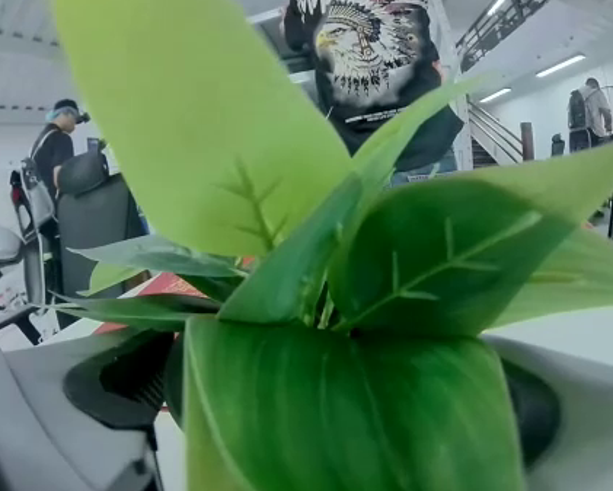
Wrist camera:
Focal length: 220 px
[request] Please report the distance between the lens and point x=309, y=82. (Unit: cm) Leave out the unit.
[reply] 94.3
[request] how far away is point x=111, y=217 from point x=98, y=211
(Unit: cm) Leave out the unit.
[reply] 9.0
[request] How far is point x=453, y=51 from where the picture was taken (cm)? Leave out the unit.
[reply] 71.5
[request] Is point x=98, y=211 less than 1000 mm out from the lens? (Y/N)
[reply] Y
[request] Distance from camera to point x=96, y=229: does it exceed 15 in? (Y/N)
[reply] Y
